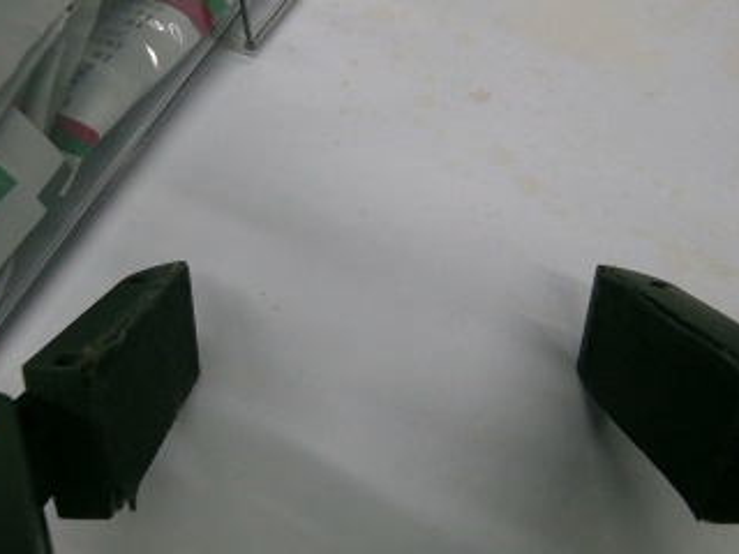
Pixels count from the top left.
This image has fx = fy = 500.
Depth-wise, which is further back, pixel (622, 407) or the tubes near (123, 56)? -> the tubes near (123, 56)
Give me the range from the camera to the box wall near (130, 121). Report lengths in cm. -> 11.7 cm
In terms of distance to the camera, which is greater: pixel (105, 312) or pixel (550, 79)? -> pixel (550, 79)
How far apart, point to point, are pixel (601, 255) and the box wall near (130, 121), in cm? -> 11.6 cm
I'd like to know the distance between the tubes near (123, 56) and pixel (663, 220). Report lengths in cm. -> 13.5 cm
